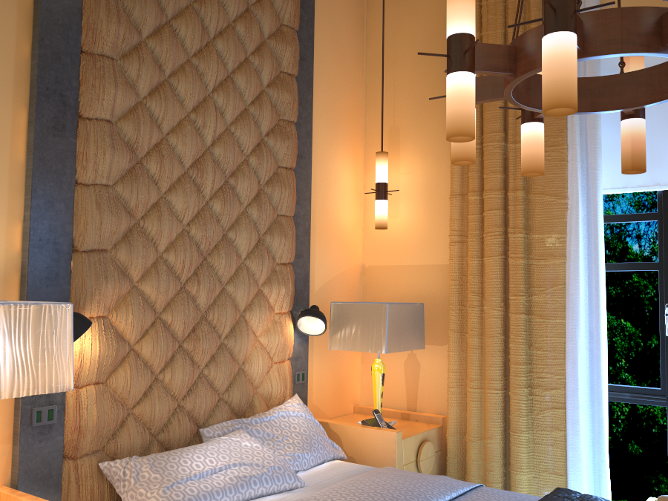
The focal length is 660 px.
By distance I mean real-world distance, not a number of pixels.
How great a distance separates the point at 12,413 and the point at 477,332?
2.60 metres

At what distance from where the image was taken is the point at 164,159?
3198mm

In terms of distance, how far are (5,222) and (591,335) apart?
3.09 metres

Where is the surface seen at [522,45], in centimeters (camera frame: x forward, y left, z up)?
(200, -57, 62)

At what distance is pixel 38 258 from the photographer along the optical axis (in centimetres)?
270

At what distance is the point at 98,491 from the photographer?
9.32ft

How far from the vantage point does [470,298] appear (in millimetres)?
4090

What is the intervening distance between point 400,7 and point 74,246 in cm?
307

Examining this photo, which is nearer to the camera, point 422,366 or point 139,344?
point 139,344

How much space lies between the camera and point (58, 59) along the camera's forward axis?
9.19 feet

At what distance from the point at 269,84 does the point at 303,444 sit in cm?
208

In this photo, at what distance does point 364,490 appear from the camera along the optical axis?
287 cm

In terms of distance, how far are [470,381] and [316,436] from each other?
1.05 m

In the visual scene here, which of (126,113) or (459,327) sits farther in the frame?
(459,327)

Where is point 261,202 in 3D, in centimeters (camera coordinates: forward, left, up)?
(379, 42, 28)

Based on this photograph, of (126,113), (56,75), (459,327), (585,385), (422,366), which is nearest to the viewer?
(56,75)

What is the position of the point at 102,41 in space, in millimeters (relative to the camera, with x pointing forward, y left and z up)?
(2936, 1034, 933)

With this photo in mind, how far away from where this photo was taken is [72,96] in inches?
112

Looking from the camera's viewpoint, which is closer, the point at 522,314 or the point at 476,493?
the point at 476,493

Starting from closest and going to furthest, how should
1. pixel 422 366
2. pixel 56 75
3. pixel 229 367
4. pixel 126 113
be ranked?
pixel 56 75 → pixel 126 113 → pixel 229 367 → pixel 422 366

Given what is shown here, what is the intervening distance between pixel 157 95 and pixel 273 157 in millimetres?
883

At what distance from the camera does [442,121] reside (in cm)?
453

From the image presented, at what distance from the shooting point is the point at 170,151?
128 inches
